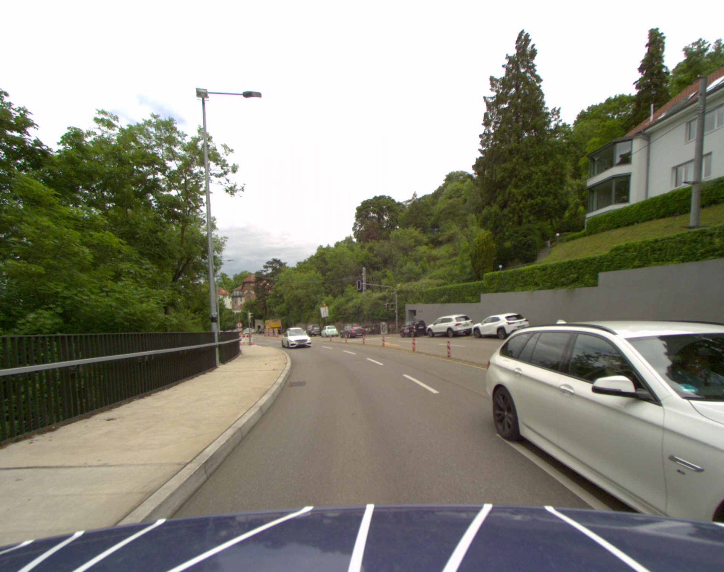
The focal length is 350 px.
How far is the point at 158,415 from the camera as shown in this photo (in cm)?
604

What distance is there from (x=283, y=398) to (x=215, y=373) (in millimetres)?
4685

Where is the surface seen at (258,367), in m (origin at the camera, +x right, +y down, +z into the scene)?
(-4.02, 3.19, 13.36)

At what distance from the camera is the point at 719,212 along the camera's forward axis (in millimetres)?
19126

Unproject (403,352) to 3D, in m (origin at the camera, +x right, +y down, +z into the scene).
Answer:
(2.21, 3.56, 18.19)

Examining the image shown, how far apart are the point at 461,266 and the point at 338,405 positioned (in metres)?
38.9

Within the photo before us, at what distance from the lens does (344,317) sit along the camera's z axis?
5108 cm

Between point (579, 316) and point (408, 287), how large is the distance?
23.3m

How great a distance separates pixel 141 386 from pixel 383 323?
33.9m

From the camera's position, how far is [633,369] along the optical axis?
13.6 feet

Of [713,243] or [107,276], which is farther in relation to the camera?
[713,243]

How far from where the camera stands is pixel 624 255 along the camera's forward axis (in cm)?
1692

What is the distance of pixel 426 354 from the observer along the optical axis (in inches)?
627

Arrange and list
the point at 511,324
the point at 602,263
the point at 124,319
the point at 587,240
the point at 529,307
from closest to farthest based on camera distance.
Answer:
the point at 124,319 → the point at 602,263 → the point at 511,324 → the point at 529,307 → the point at 587,240

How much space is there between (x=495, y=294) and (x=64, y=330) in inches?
968

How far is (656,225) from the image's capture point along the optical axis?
74.0ft

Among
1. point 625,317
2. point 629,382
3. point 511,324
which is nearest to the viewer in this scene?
point 629,382

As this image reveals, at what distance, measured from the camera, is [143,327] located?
8.97m

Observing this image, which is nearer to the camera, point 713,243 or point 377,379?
point 377,379

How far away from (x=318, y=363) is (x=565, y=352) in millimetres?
13235

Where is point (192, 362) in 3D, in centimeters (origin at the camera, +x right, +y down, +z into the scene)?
(-493, 226, 1009)

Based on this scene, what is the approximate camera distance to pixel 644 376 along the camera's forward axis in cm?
347

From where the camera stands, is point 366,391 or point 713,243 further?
point 713,243
